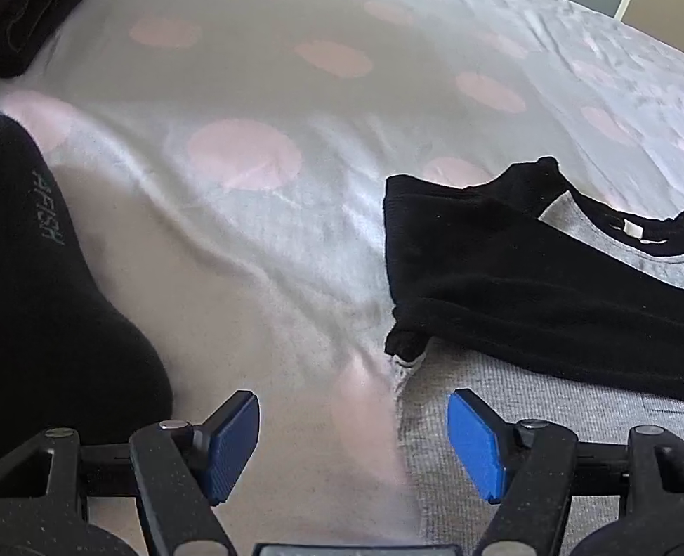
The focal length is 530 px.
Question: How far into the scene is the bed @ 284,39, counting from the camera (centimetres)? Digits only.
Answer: 43.0

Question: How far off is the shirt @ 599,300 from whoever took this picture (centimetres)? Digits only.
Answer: 27.3

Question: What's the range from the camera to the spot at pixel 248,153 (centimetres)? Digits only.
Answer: 30.8

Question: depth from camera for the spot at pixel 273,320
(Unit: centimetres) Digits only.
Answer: 23.3

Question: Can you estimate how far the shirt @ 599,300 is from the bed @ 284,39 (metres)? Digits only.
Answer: 0.339

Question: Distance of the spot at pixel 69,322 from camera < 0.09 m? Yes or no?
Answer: No.

